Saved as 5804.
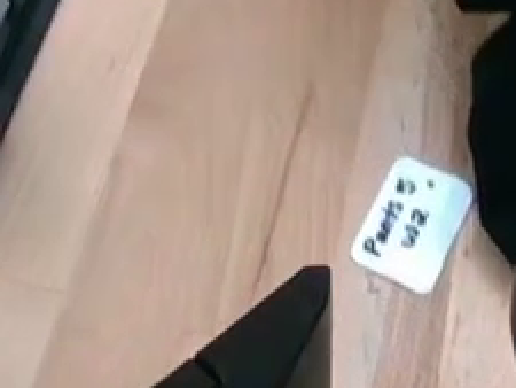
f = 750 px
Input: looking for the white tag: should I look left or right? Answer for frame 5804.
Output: Right.
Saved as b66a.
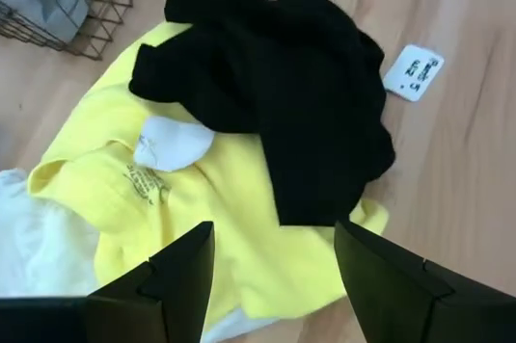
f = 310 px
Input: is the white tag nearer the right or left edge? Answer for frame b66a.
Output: Right.
